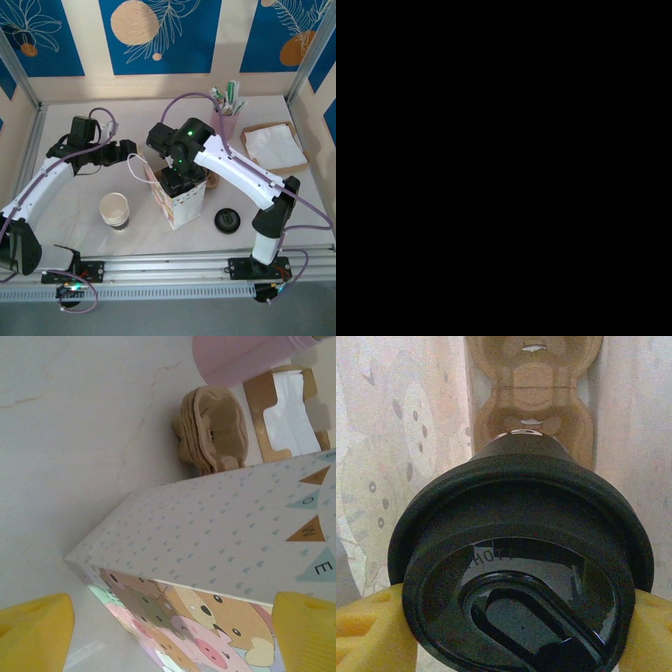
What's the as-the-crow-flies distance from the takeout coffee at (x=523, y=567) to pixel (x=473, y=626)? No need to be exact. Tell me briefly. The straight-line distance between the takeout coffee at (x=523, y=567) and pixel (x=473, y=626) is 3cm.
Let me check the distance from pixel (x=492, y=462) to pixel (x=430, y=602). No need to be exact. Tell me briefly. Pixel (x=430, y=602) lies at a distance from pixel (x=492, y=462) of about 4cm.
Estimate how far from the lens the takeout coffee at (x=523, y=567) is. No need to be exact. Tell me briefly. The z-distance from the camera to the takeout coffee at (x=523, y=567) is 7cm.
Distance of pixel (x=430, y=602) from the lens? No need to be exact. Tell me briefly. From the lens, pixel (x=430, y=602) is about 8cm away.
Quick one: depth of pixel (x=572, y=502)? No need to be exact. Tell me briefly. Pixel (x=572, y=502) sits 8cm from the camera.
